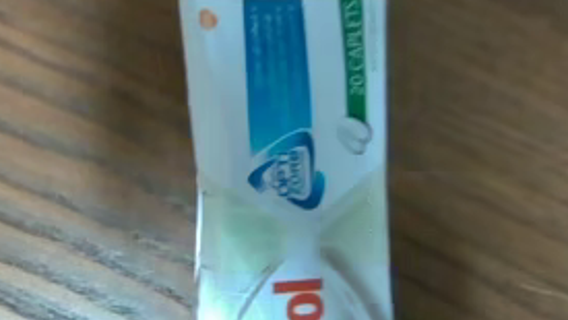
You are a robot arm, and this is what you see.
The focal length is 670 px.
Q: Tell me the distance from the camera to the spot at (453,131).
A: 7.6 inches
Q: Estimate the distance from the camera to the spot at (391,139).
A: 7.5 inches
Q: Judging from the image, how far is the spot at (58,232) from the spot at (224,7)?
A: 3.1 inches
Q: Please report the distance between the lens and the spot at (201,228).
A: 6.2 inches
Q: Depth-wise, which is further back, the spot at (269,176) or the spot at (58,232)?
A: The spot at (58,232)
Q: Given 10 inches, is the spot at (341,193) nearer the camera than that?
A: Yes
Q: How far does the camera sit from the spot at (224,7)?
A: 6.0 inches
